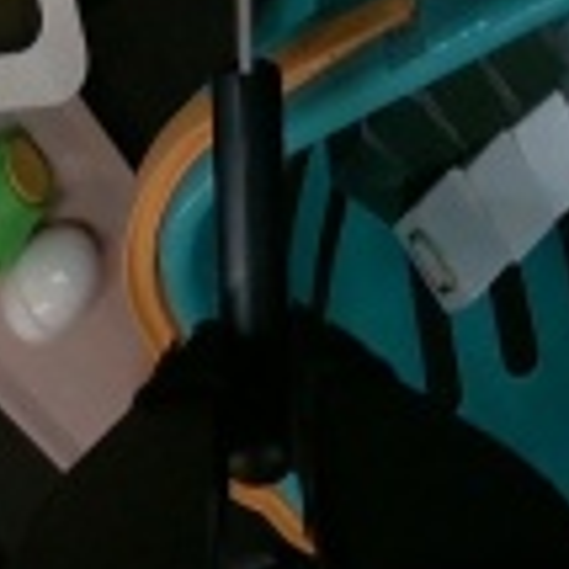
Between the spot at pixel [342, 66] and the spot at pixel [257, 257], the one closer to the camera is the spot at pixel [257, 257].
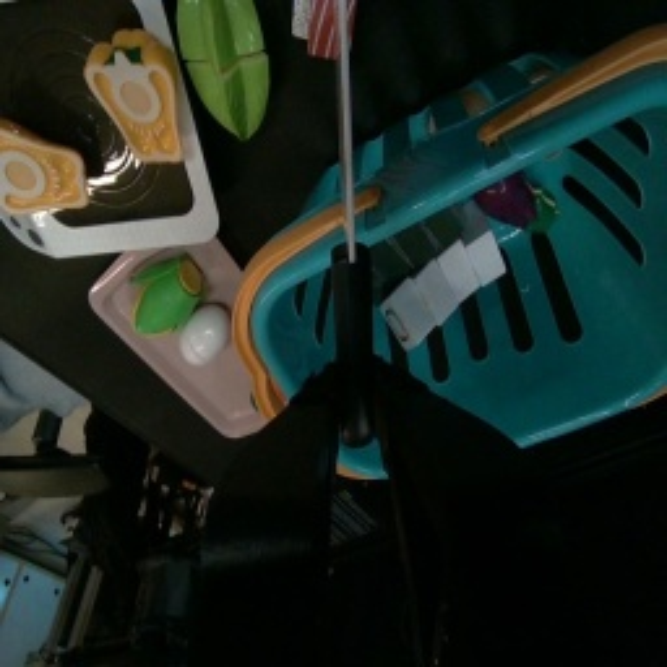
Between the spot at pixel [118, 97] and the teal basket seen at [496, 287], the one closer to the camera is the spot at pixel [118, 97].
